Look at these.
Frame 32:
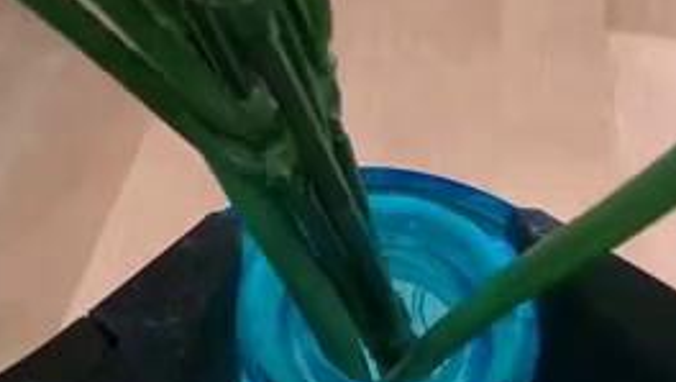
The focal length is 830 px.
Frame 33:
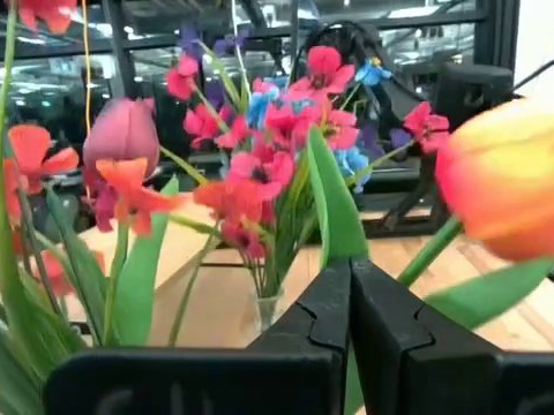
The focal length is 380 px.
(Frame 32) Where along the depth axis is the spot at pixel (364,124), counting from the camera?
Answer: 13.6 inches
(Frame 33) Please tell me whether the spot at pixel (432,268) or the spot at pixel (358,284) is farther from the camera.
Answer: the spot at pixel (432,268)
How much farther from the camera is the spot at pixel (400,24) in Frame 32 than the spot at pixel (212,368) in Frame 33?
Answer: 13.9 inches
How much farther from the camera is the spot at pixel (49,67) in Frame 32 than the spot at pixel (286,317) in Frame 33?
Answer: 11.6 inches
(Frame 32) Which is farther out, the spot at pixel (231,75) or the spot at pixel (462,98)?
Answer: the spot at pixel (462,98)
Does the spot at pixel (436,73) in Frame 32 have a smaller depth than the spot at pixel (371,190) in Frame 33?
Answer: yes
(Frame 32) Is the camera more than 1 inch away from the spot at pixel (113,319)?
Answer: yes
